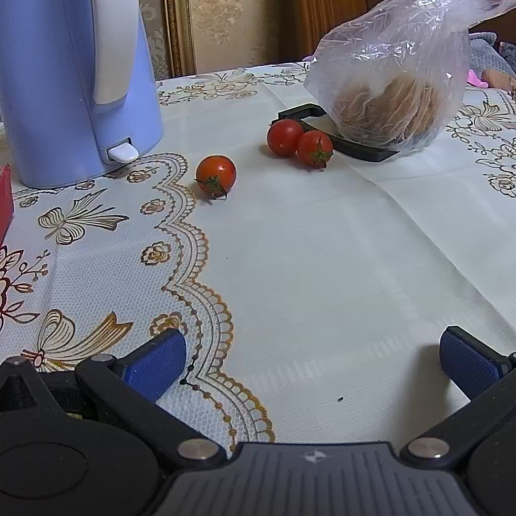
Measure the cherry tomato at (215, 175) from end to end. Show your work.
Real size ≈ 2.6 cm
Opposite edges: (203, 190), (230, 159)
Size in pixels = √((230 − 203)² + (190 − 159)²) = 41 px
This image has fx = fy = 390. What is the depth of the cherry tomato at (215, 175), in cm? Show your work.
Distance = focal length × real size / size in pixels = 390 × 2.6 / 41 = 24.7 cm
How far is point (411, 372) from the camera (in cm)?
14.4
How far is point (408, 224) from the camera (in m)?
0.221
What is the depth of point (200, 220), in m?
0.224
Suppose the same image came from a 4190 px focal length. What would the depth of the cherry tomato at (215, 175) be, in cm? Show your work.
Distance = focal length × real size / size in pixels = 4190 × 2.6 / 41 = 265.7 cm
